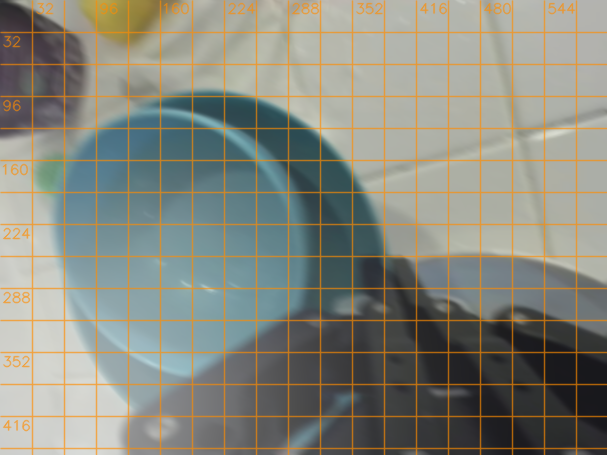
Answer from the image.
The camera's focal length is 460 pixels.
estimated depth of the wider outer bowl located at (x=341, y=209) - 17.4 cm
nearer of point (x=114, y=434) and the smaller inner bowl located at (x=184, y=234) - the smaller inner bowl located at (x=184, y=234)
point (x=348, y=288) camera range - 18.0 cm
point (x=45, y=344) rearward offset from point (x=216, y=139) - 30.2 cm
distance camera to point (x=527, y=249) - 24.2 cm
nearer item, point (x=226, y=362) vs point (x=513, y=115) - point (x=226, y=362)
